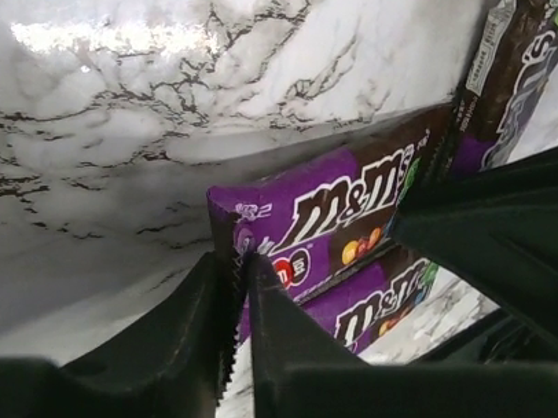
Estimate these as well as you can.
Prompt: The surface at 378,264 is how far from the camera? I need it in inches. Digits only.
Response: 8.9

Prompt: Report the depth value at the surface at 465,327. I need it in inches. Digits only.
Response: 17.0

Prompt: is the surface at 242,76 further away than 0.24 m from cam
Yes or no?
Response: No

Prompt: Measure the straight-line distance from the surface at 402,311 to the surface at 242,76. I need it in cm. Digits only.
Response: 16.9

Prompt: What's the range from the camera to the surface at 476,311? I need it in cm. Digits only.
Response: 42.6

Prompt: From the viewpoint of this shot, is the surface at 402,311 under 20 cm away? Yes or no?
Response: No

